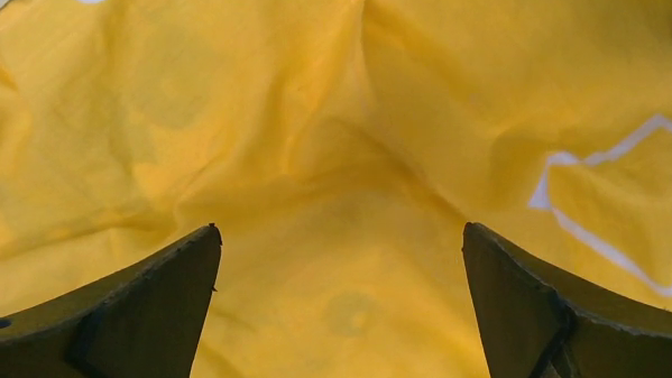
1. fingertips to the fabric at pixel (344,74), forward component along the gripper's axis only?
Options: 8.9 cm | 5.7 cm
8.9 cm
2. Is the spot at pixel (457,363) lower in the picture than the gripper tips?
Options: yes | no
yes
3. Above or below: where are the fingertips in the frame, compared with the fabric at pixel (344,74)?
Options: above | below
below
